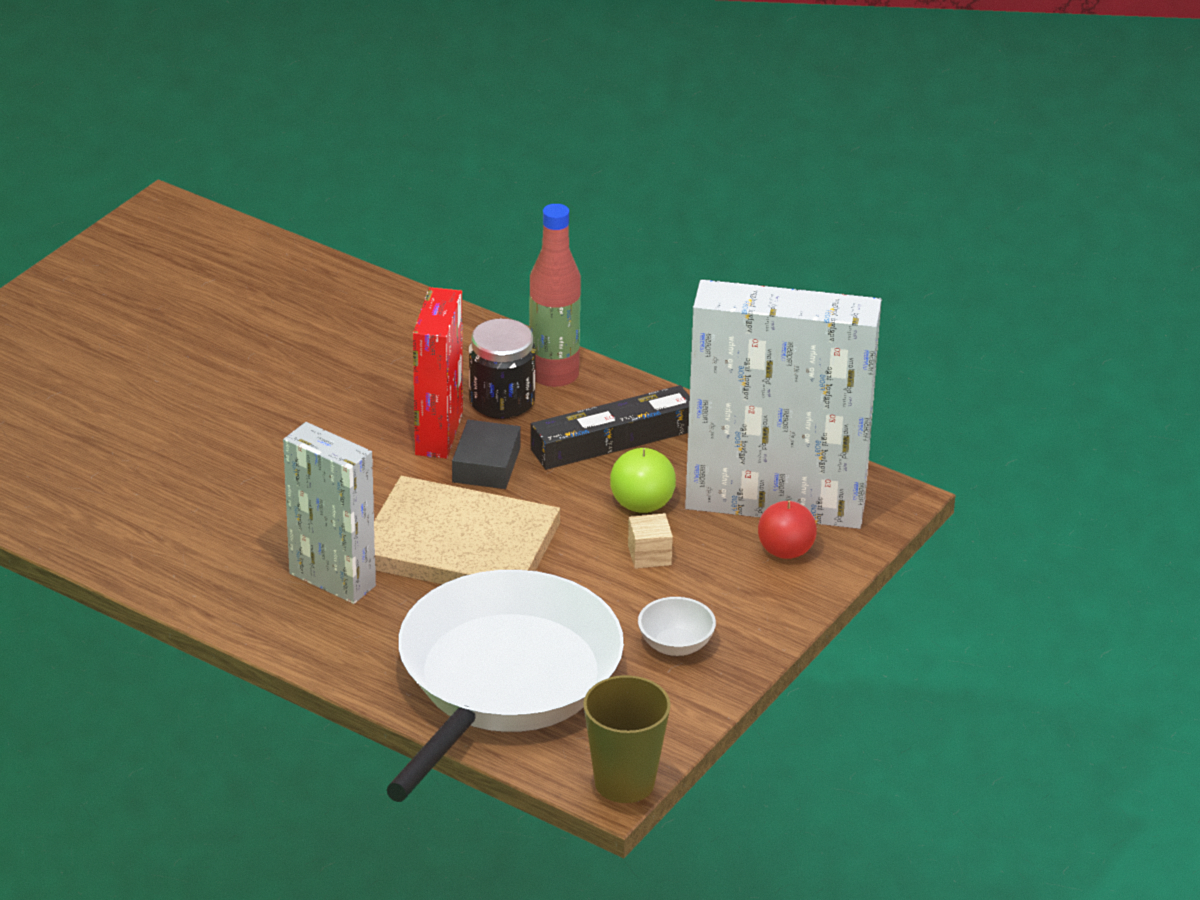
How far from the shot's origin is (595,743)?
349.5 centimetres

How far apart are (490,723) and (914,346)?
85.38 inches

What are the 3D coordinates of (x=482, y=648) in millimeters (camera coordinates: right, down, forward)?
(-127, 215, 3723)

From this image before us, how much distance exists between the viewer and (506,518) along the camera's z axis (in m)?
3.875

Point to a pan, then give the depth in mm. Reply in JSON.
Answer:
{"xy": [504, 656], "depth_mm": 3713}

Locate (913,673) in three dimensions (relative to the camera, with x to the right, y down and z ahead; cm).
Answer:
(45.3, 32.3, 497.0)

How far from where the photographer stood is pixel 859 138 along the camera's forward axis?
241.89 inches

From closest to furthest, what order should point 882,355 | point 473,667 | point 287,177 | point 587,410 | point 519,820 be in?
point 473,667 < point 587,410 < point 519,820 < point 882,355 < point 287,177

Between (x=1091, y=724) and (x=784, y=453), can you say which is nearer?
(x=784, y=453)

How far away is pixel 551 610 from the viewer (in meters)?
3.761

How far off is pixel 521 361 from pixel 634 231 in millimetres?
1893

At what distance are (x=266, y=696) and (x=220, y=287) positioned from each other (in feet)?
2.748

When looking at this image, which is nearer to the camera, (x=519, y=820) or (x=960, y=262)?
(x=519, y=820)

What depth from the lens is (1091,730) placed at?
487.7 cm

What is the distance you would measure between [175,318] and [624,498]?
0.674 metres

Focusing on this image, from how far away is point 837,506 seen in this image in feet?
12.777

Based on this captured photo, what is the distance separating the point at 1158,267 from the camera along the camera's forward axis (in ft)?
19.121

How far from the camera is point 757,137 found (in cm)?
614.1
